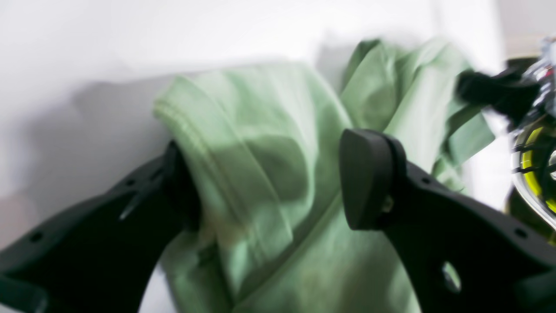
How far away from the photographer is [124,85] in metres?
0.098

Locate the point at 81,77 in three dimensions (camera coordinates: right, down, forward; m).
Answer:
(-0.078, -0.032, 0.090)

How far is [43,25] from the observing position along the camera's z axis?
0.084 m

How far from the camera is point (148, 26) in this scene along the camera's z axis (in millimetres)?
104

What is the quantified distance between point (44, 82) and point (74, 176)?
0.116 feet

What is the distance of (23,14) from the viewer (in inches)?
3.18

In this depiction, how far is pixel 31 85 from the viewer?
82mm

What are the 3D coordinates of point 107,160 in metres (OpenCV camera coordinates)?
(-0.070, 0.001, 0.094)

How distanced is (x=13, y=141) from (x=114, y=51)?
1.88 inches

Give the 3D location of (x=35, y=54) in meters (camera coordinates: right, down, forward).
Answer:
(-0.089, -0.037, 0.083)

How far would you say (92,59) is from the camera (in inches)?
3.63

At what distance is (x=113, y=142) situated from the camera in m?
0.096

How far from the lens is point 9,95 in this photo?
3.08 inches

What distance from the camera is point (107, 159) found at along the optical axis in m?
0.094
